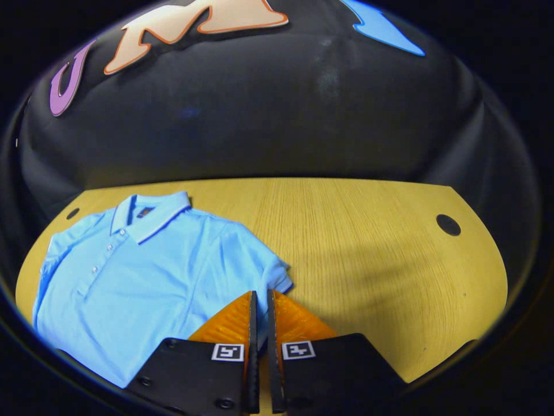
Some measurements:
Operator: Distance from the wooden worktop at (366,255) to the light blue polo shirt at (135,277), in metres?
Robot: 0.27m
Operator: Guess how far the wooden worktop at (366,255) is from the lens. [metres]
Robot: 0.18m
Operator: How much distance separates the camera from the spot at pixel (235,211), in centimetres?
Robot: 25cm
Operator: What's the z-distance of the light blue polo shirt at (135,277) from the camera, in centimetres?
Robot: 16cm
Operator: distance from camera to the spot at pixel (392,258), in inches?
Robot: 7in
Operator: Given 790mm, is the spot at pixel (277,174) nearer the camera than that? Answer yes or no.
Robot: yes
